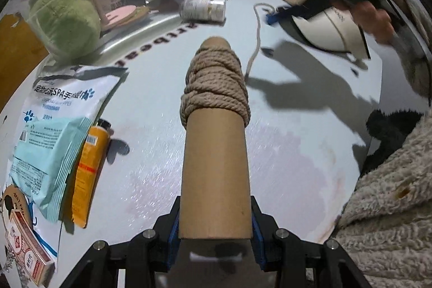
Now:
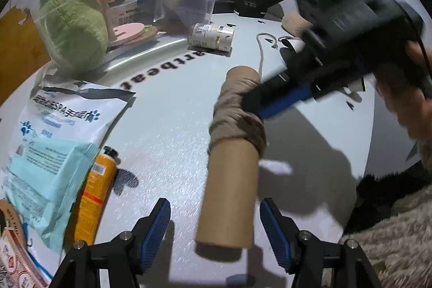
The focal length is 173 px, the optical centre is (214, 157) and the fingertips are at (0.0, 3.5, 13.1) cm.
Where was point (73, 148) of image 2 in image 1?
[68, 123]
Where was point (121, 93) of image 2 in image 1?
[115, 70]
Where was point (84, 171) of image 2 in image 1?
[78, 143]
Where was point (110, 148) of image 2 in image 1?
[102, 120]
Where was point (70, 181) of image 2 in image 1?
[65, 154]
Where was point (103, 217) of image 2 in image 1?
[97, 186]
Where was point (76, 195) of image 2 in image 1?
[71, 166]
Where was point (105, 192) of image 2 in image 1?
[98, 162]
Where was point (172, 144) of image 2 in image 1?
[162, 112]
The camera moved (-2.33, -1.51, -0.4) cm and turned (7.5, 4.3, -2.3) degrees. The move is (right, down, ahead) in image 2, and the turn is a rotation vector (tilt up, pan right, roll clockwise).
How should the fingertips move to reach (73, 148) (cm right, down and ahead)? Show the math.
Match in image 1: (68, 123)
Lens distortion: too large to triangulate
Depth ≈ 11.8 cm
Right of the camera ≈ -12.7 cm
Down from the camera ≈ -0.8 cm
Offset = (right, down, depth) − fingertips = (-12.7, -0.8, 11.8) − (0.0, 3.5, 13.1) = (-12.7, -4.3, -1.3) cm
Would the fingertips close on that exact spot? no
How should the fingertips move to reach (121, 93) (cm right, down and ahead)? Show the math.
Match in image 1: (115, 70)
Lens distortion: too large to triangulate
Depth ≈ 18.9 cm
Right of the camera ≈ -11.9 cm
Down from the camera ≈ -8.3 cm
Offset = (right, down, depth) − fingertips = (-11.9, -8.3, 18.9) − (0.0, 3.5, 13.1) = (-11.9, -11.8, 5.8) cm
Would the fingertips close on that exact spot? no
